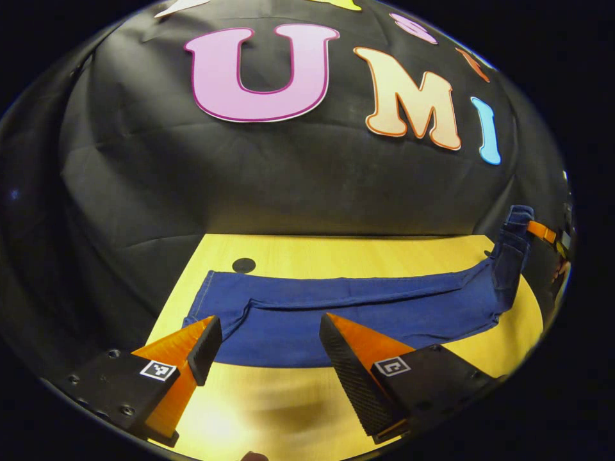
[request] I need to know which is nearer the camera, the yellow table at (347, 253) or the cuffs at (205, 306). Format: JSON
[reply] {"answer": "cuffs"}
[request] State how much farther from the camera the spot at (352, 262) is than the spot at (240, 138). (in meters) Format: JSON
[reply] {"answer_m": 0.129}
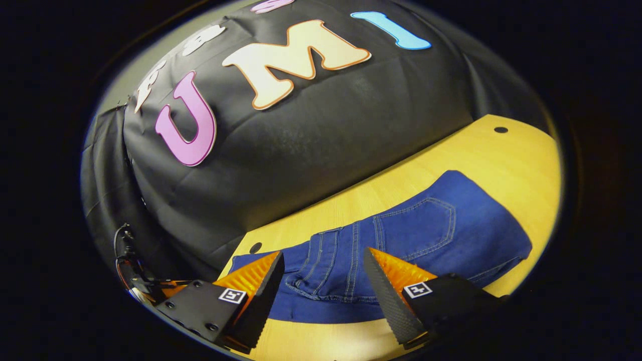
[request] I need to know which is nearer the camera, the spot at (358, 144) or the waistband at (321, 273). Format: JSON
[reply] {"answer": "waistband at (321, 273)"}
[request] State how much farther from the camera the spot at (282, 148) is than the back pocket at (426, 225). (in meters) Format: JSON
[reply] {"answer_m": 0.217}
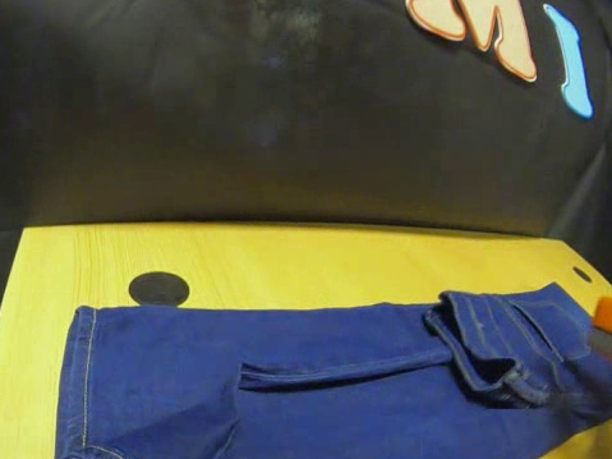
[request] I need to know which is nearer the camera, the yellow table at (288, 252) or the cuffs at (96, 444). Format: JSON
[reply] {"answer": "cuffs"}
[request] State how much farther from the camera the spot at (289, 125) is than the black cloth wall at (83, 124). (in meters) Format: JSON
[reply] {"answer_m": 0.101}
